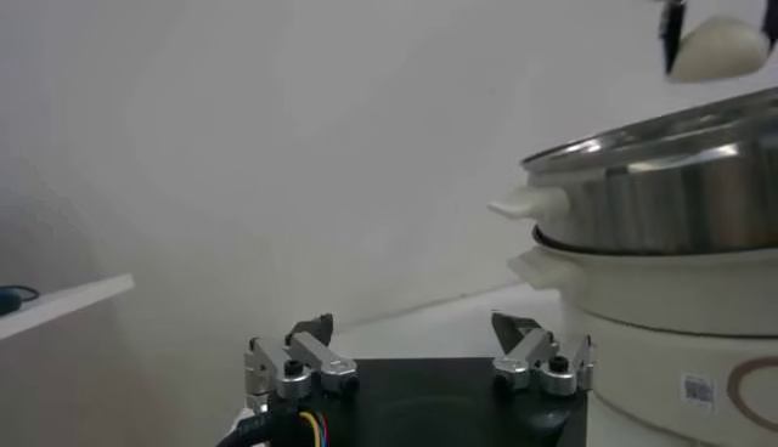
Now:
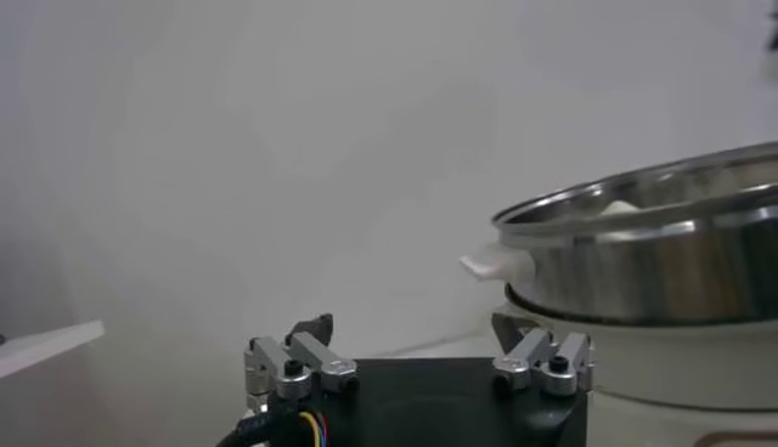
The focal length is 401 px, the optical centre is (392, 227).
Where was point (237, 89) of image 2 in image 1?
[253, 44]
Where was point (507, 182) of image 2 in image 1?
[529, 137]
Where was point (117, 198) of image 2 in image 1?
[139, 159]
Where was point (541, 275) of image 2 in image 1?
[573, 211]
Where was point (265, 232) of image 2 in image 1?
[285, 191]
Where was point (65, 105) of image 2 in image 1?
[82, 65]
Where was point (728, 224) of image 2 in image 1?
[774, 144]
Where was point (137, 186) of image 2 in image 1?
[158, 146]
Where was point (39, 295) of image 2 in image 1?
[70, 255]
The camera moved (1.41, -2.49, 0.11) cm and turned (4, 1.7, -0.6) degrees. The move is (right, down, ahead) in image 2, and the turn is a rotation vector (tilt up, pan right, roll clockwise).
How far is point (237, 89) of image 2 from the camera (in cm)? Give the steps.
Same point in image 1: (253, 44)
Lens distortion: small
With the camera's turn undone = (253, 44) rotated by (-4, -1.7, 0.6) degrees = (246, 74)
Disparity in y = 74 - 89 = -15 px
Pixels from centre = 74 - 227 = -153 px
Depth = (focal length · move down - pixels from centre · move ahead) / disparity = (401 · (-2.49) - (-153) · 0.11) / (-15) = (-998.49 - (-16.83)) / (-15) = -981.66 / (-15) = 65.4 cm
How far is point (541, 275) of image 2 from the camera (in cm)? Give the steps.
Same point in image 1: (573, 211)
Lens distortion: small
With the camera's turn undone = (573, 211) rotated by (-4, -1.7, 0.6) degrees = (559, 241)
Disparity in y = 241 - 275 = -34 px
Pixels from centre = 241 - 227 = 14 px
Depth = (focal length · move down - pixels from centre · move ahead) / disparity = (401 · (-2.49) - 14 · 0.11) / (-34) = (-998.49 - 1.54) / (-34) = -1000.03 / (-34) = 29.4 cm
